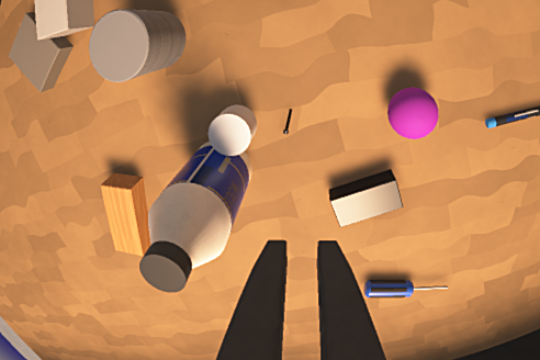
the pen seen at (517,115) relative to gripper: Right 206 mm, up 12 mm and forward 173 mm.
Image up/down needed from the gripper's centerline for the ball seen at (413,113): Up.
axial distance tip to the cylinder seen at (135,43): 118 mm.
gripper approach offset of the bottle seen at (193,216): 74 mm.
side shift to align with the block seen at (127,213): Left 180 mm.
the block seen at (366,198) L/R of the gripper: Right.
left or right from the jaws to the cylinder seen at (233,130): Left.
